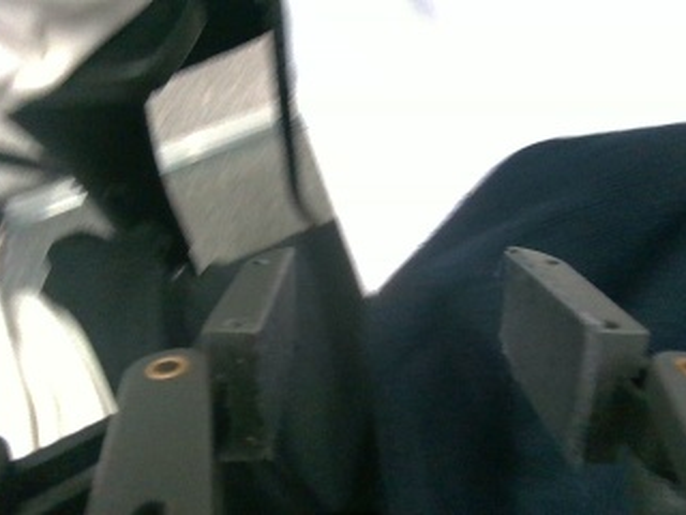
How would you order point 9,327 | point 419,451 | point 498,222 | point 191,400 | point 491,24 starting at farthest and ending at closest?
point 9,327, point 491,24, point 498,222, point 419,451, point 191,400

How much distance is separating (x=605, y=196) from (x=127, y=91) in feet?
0.79

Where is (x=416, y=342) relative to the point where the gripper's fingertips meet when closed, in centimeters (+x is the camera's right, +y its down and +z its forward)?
(1.3, 2.3, 4.8)

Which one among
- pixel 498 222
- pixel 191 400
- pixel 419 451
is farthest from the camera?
pixel 498 222

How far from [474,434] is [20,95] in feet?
0.97

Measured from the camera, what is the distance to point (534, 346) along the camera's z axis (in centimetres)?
9.1

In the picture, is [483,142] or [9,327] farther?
[9,327]

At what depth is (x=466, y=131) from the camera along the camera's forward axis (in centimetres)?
20.8

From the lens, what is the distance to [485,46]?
0.23 meters

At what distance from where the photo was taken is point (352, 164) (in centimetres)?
21.2

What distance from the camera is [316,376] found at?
9.52 inches

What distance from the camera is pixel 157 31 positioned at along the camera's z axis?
26.5 cm

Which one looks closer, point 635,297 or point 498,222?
point 635,297

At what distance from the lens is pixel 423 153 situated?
0.679 feet

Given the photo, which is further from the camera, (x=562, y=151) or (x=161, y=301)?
(x=161, y=301)

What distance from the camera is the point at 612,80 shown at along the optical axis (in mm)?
206

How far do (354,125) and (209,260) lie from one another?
88.2 cm

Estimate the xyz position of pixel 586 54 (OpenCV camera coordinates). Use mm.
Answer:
(116, -97, 217)

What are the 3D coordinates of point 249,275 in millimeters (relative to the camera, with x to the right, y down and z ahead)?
(-19, 4, 97)

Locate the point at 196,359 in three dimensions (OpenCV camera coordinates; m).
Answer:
(-0.022, 0.015, 0.071)

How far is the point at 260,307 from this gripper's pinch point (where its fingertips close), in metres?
0.04

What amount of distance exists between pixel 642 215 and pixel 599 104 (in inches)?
2.60

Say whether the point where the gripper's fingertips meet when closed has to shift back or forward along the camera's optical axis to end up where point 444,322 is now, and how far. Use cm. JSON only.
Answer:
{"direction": "forward", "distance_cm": 4.9}

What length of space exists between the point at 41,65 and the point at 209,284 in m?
0.15

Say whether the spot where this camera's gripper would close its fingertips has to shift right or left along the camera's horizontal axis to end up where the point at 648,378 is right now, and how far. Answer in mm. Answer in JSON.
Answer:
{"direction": "right", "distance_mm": 33}

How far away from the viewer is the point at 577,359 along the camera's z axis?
75mm

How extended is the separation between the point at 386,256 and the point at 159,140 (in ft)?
4.04
